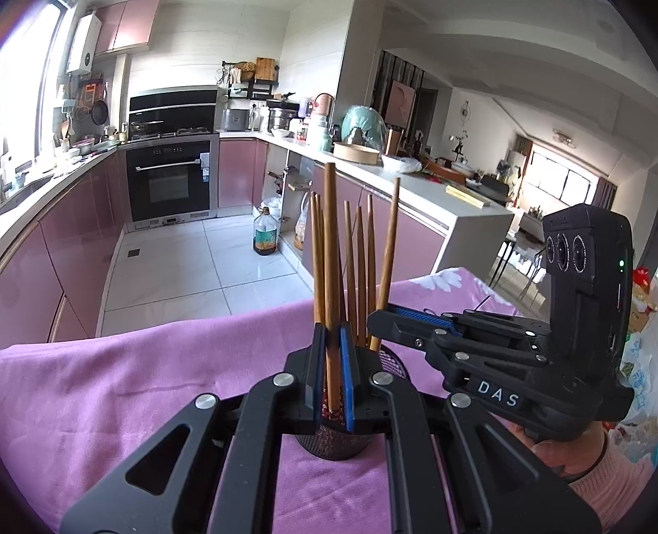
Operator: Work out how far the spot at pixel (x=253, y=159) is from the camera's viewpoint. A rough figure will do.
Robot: 2.0 m
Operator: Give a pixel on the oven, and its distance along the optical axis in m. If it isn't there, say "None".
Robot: (x=171, y=181), 1.7 m
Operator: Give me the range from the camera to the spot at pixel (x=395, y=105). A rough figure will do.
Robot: 3.1 m
